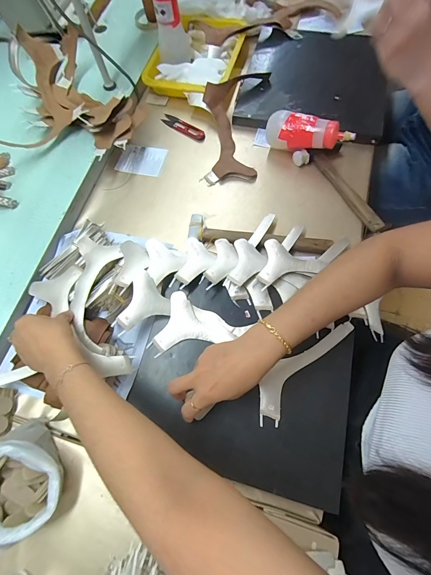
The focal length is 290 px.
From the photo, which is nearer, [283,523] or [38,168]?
[283,523]

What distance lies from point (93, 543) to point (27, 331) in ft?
0.948

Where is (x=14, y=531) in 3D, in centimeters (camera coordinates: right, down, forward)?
(-24.7, 29.9, 36.0)

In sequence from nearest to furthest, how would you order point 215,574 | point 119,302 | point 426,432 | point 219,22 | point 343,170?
point 215,574
point 426,432
point 119,302
point 343,170
point 219,22

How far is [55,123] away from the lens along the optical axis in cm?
60.5

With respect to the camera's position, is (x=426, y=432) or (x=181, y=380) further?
(x=181, y=380)

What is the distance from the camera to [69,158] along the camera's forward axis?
1.919 feet

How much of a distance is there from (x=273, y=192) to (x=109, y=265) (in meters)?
0.333

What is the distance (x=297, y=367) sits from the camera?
0.427 m

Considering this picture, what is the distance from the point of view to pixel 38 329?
367 mm

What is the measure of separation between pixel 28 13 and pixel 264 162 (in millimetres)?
675

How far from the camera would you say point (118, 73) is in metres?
0.642

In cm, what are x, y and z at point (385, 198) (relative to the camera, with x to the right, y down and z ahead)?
(39.4, -20.7, 67.9)

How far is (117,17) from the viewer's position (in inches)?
29.10

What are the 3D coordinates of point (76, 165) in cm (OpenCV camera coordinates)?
(-27.5, -24.1, 57.9)

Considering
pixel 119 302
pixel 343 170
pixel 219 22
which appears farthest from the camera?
pixel 219 22

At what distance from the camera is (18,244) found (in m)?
0.535

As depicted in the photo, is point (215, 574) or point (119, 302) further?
point (119, 302)

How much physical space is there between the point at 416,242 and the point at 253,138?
424mm

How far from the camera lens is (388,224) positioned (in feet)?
2.373

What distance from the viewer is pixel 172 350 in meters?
0.450

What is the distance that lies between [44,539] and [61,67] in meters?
0.873

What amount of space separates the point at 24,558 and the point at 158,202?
1.919 feet
